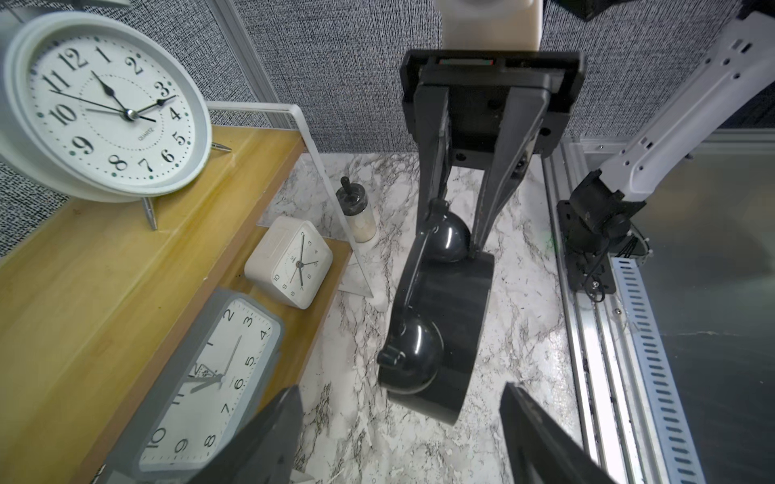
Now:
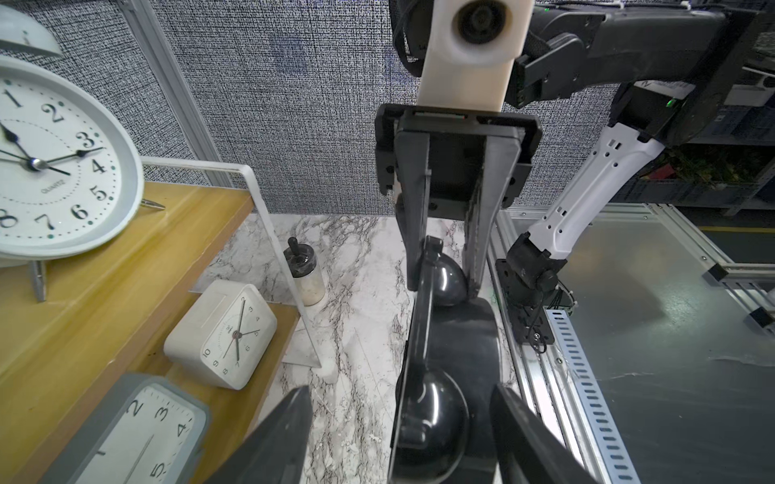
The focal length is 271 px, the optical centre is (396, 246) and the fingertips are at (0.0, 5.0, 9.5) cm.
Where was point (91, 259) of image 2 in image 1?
[182, 197]
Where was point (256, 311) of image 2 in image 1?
[314, 245]
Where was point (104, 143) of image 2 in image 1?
[176, 91]
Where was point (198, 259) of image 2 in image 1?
[260, 198]
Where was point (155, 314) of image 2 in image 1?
[232, 243]
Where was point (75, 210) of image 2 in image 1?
[164, 154]
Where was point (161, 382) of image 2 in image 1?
[245, 298]
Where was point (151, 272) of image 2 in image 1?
[226, 208]
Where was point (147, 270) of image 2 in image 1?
[223, 206]
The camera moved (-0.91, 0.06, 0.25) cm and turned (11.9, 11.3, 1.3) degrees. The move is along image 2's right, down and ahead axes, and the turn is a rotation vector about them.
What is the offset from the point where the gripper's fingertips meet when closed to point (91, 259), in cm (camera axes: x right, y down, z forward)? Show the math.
Match in image 1: (182, 197)
Lens distortion: small
With the camera's turn undone = (182, 197) rotated by (-11.9, -11.3, -1.3) degrees = (82, 256)
Parallax in x = 82 - 91 = -9 px, too small to triangulate
Estimated depth ≈ 18.6 cm
Right of the camera ≈ -21.1 cm
Down from the camera ≈ 0.9 cm
From the fingertips = (right, down, depth) - fingertips = (-21.1, 0.9, 18.6) - (0.0, 5.0, 9.5) = (-21.1, -4.1, 9.1) cm
Between the fingers? no
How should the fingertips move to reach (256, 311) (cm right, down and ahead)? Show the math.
Match in image 1: (314, 245)
Lens distortion: small
With the camera's turn undone = (314, 245) rotated by (-11.9, -11.3, -1.3) degrees = (249, 307)
Parallax in x = 249 - 256 = -7 px, too small to triangulate
Estimated depth ≈ 29.8 cm
Right of the camera ≈ -15.4 cm
Down from the camera ≈ 6.8 cm
From the fingertips = (right, down, depth) - fingertips = (-15.4, 6.8, 29.8) - (0.0, 5.0, 9.5) = (-15.4, 1.8, 20.3) cm
Between the fingers? no
